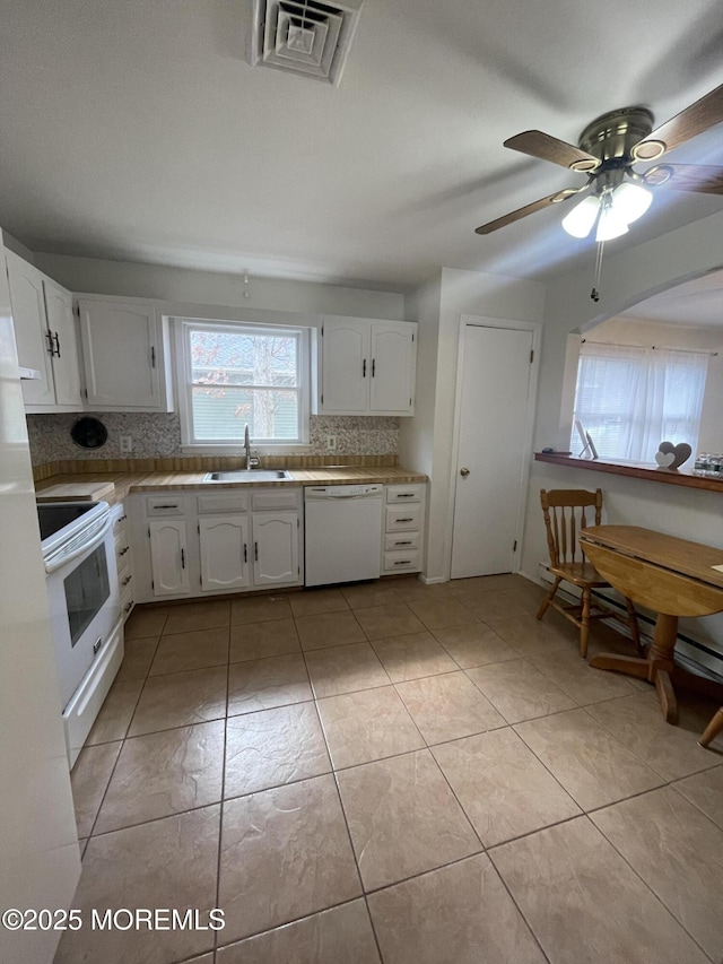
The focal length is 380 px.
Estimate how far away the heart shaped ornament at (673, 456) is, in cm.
224.8
